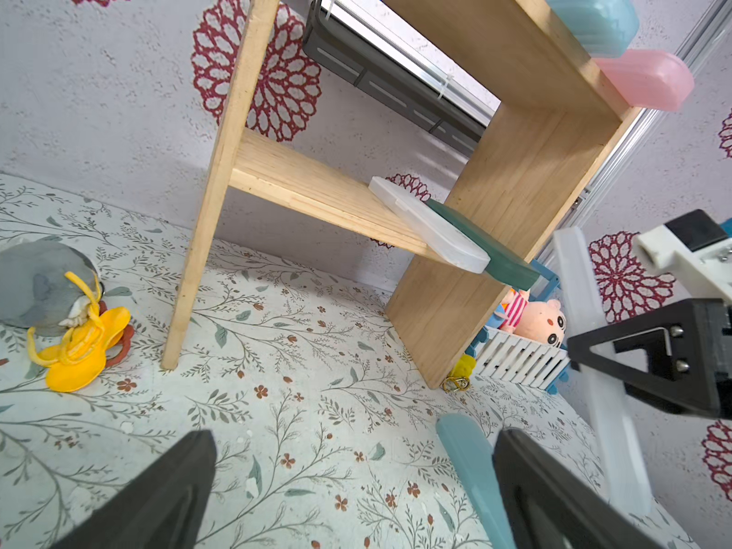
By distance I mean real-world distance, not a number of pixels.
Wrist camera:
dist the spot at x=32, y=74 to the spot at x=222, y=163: 45.8cm.
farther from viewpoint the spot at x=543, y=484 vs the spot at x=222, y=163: The spot at x=222, y=163.
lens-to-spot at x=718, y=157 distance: 63.0cm.
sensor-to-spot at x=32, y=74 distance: 43.3cm.
